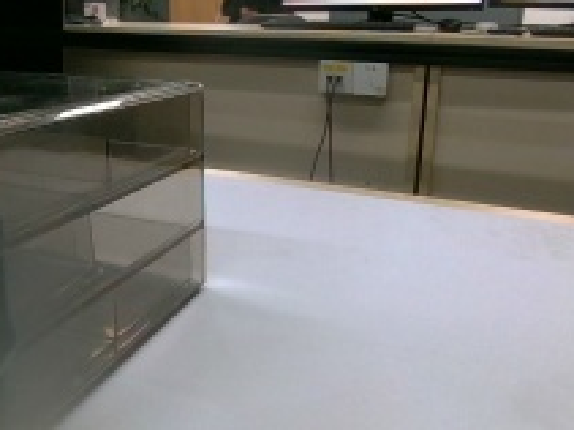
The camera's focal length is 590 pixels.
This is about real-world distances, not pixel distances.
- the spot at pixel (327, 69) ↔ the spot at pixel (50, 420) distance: 1.069 m
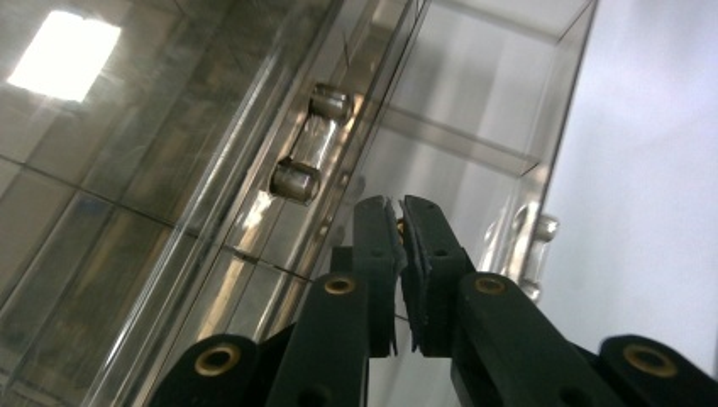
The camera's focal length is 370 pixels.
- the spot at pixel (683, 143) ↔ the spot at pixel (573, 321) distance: 0.113 m
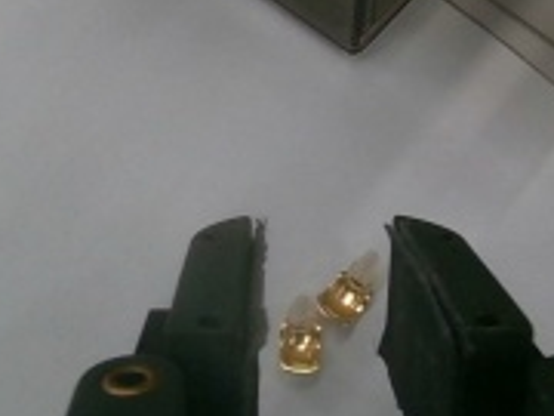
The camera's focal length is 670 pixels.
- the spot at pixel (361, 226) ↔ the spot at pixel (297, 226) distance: 0.015 m
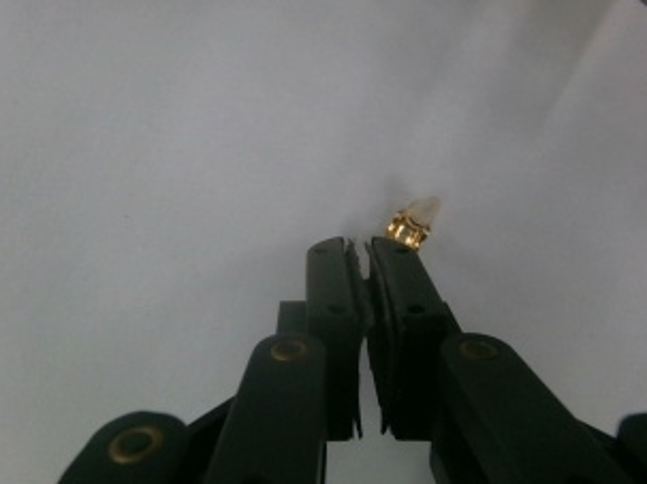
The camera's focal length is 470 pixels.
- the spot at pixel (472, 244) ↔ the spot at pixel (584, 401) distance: 0.050 m
